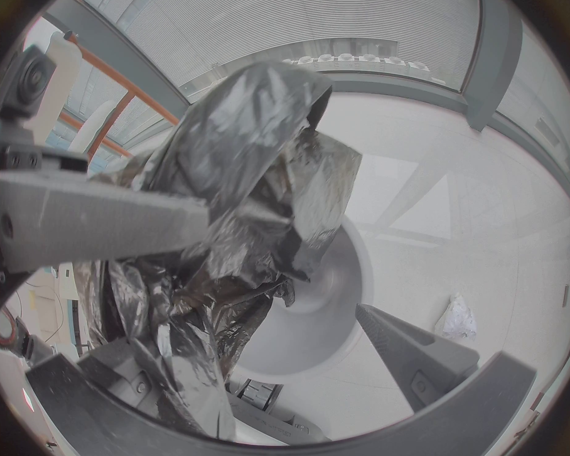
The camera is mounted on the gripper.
[INFO] point column 407, row 240 vs point column 374, row 173 nearer: point column 407, row 240
[INFO] excess range of point column 394, row 127 relative to point column 361, row 364: 10.8 centimetres
[INFO] point column 376, row 362 observed depth: 27.5 centimetres
[INFO] camera-to-point column 403, row 171 distance: 35.8 centimetres
[INFO] camera-to-point column 407, row 213 distance: 33.8 centimetres
